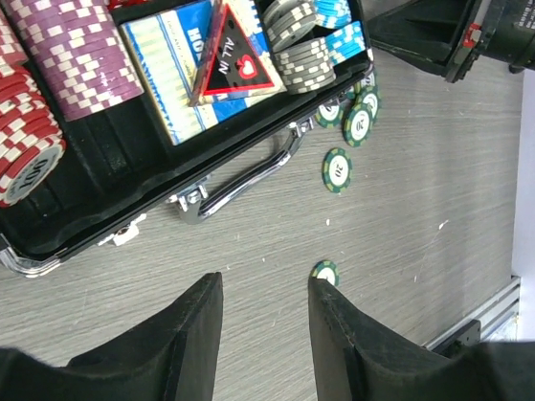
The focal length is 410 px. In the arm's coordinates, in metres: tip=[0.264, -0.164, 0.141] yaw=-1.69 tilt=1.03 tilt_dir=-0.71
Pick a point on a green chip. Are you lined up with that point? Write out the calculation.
Green chip: at (337, 165)
Where the gripper would land if lowered vertically: (116, 248)
Error right in the picture ≈ 0.200 m
Error up in the picture ≈ 0.058 m
Picture right, in the arm's axes = (cos(yaw), sin(yaw)) = (cos(-1.69), sin(-1.69)) = (-0.119, -0.993)
Picture up, in the arm's axes = (-sin(yaw), cos(yaw)) = (0.993, -0.119)
Move = error right × picture right + error up × picture up = 0.200 × (-0.119, -0.993) + 0.058 × (0.993, -0.119) = (0.034, -0.206) m
New position = tip + move = (0.264, -0.164) + (0.034, -0.206) = (0.298, -0.370) m
Distance to move = √(0.034² + (-0.206)²) = 0.209 m
Lined up (within 0.02 m)? 0.209 ≥ 0.02, so no
